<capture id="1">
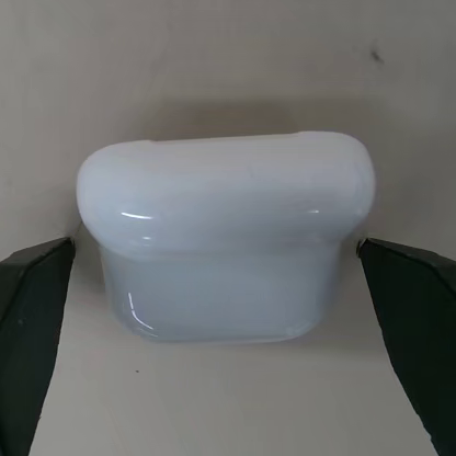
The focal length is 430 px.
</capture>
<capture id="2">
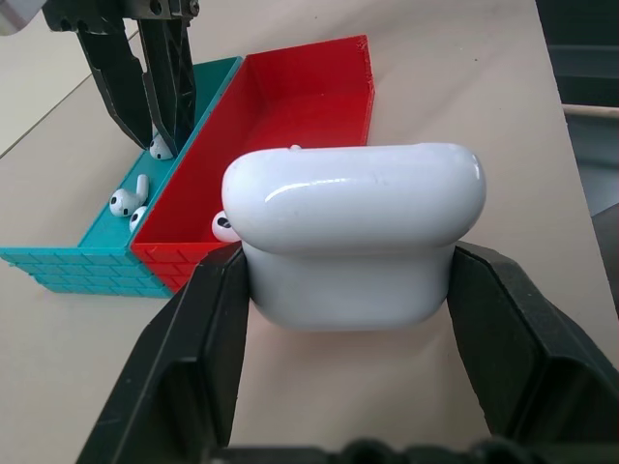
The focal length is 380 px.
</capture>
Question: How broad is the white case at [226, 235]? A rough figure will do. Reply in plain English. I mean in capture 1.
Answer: 4 centimeters or so.

